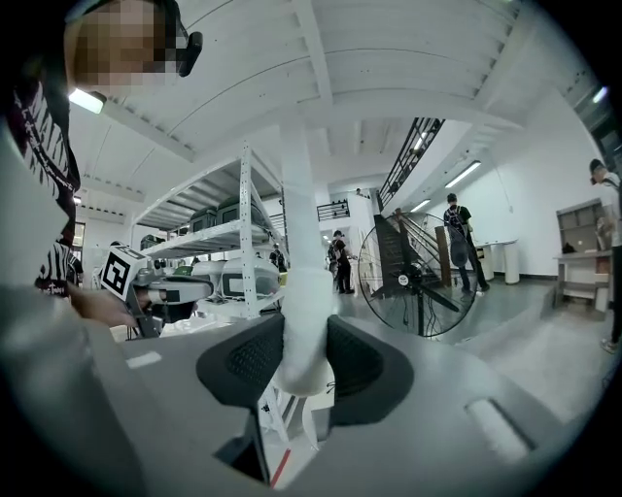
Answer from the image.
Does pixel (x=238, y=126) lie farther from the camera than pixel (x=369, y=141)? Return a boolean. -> false
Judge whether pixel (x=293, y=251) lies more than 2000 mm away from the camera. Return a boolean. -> false
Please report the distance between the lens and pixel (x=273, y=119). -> I'd say 1270 mm.
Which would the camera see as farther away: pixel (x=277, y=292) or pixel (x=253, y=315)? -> Pixel (x=277, y=292) is further away.
